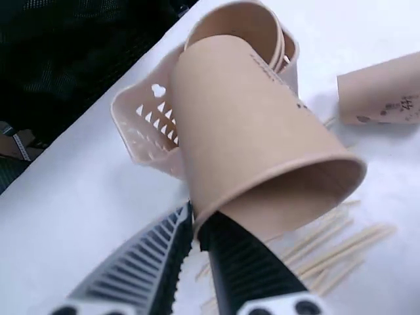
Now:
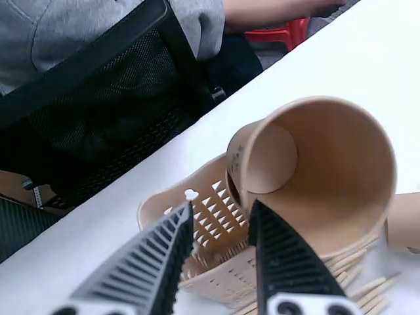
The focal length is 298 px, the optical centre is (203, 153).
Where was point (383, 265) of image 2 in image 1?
[339, 139]
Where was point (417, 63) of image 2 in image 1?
out of view
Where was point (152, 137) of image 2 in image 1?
[123, 66]
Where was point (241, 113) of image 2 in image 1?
hidden
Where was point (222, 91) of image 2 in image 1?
[185, 8]
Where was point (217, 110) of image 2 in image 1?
[180, 23]
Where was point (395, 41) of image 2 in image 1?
out of view
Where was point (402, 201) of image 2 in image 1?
[352, 76]
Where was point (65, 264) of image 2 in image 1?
[58, 188]
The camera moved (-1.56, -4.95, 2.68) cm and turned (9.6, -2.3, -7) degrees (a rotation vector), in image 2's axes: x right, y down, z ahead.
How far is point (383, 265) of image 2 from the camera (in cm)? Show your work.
Same point in image 1: (339, 139)
Lens distortion: small
Corrected for the turn = (339, 139) rotated by (-9.6, 2.3, 7) degrees = (353, 207)
Disparity in y = 207 − 265 = -58 px
Pixels from centre = 207 − 153 = 54 px
Depth = (focal length × move down − pixels from centre × move ahead) / disparity = (298 × (-4.95) − 54 × 2.68) / (-58) = (-1475.1 − 144.72) / (-58) = -1619.82 / (-58) = 27.9 cm
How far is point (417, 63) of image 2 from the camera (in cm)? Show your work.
Same point in image 1: out of view, so can't triangulate
Depth by eye ≈ 35.7 cm
